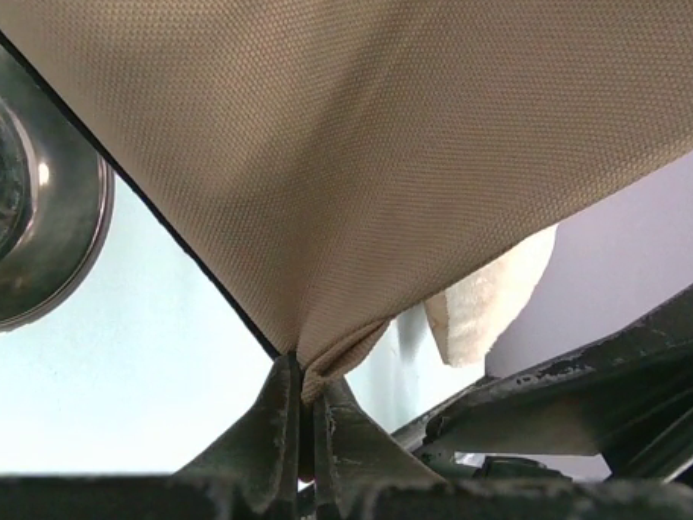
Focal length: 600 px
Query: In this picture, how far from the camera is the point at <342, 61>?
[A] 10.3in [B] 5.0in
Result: [B]
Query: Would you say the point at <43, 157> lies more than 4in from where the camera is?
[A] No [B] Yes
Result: [B]
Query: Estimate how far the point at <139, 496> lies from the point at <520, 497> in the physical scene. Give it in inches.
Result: 0.9in.
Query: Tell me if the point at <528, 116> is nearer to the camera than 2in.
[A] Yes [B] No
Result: [B]
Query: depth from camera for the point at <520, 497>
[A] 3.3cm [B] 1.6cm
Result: [A]
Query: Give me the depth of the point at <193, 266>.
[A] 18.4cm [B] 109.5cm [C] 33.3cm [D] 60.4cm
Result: [C]
